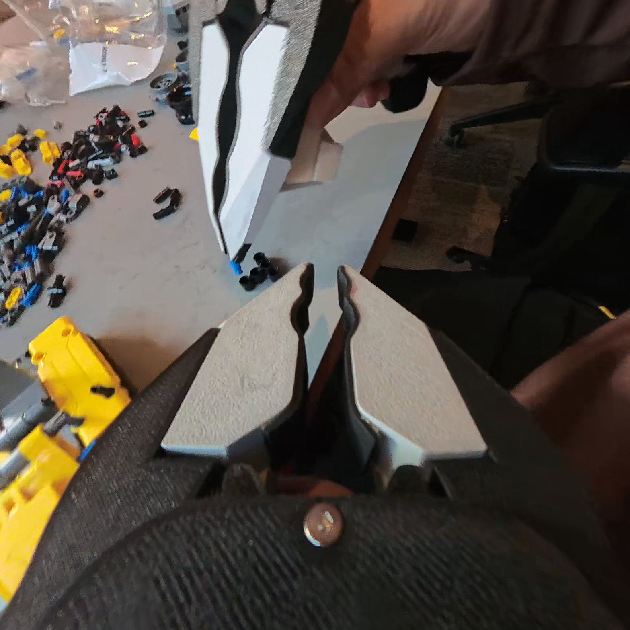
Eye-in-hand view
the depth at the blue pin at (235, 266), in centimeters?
about 18.5 centimeters
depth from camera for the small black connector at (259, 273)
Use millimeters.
about 195 millimeters
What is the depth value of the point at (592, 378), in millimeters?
about 140 millimeters
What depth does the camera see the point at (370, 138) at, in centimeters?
about 23.8 centimeters
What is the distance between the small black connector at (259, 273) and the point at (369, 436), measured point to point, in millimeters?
about 141 millimeters
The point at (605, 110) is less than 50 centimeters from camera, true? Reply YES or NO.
YES
